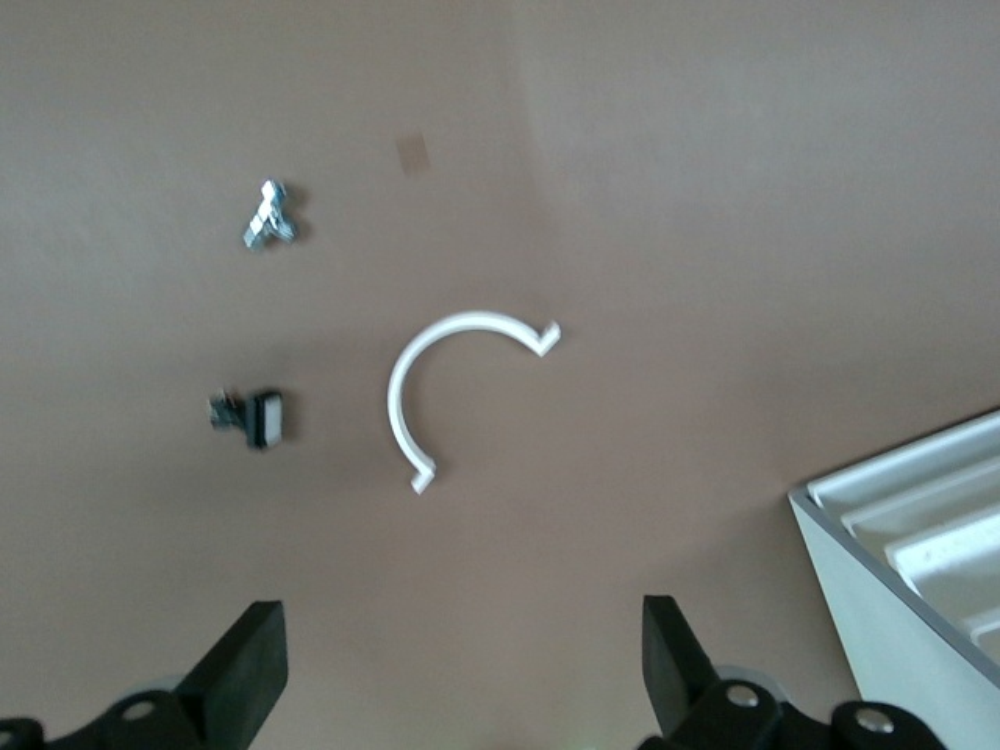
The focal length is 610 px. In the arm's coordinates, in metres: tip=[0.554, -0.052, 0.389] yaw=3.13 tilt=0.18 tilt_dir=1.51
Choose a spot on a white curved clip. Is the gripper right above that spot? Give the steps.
White curved clip: at (477, 319)
Spot straight below the gripper: (495, 335)
Gap right in the image ≈ -0.015 m
Gap up in the image ≈ 0.016 m
Image right, in the arm's axes = (cos(yaw), sin(yaw)) = (cos(3.13), sin(3.13)) = (-1.000, 0.012)
Image up, in the arm's axes = (-sin(yaw), cos(yaw)) = (-0.012, -1.000)
Move = gap right × image right + gap up × image up = -0.015 × (-1.000, 0.012) + 0.016 × (-0.012, -1.000) = (0.015, -0.016) m
Goal = tip + move = (0.554, -0.052) + (0.015, -0.016) = (0.569, -0.068) m
Distance to move = √(0.015² + (-0.016)²) = 0.022 m
Lined up (within 0.02 m)? 0.022 ≥ 0.02, so no
